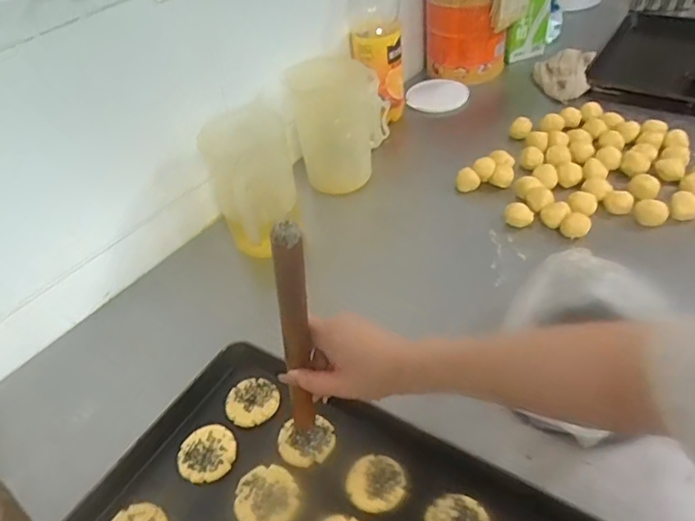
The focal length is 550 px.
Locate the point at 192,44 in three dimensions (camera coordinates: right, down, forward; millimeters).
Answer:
(-228, -317, 804)

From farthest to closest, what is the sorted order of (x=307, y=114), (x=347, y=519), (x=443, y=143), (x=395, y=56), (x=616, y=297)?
(x=443, y=143), (x=395, y=56), (x=307, y=114), (x=616, y=297), (x=347, y=519)

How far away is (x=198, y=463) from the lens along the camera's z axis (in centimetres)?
62.5

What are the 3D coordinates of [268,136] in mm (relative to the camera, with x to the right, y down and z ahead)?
(-120, -189, 830)

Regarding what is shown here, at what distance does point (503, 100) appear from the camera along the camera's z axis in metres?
1.255

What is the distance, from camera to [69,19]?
66.6 centimetres

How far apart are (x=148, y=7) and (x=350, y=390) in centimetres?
57.5

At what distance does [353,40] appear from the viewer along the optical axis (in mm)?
1040

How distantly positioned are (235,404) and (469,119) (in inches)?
31.84

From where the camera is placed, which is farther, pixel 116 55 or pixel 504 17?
pixel 504 17

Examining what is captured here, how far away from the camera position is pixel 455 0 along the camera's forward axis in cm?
111.3

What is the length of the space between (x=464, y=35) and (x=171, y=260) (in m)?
0.771

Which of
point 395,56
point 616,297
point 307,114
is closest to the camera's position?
point 616,297

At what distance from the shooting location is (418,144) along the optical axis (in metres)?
1.135

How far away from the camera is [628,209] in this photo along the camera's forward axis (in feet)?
2.775

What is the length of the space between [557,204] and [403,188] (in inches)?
10.74

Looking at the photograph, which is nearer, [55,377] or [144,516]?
[144,516]

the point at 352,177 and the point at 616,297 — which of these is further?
the point at 352,177

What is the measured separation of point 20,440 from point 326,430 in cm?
37.9

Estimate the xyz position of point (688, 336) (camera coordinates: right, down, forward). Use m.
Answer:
(0.212, 0.047, 0.339)

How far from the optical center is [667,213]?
82.7cm

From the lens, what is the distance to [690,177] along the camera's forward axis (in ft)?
2.825

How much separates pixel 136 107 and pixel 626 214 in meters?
0.749
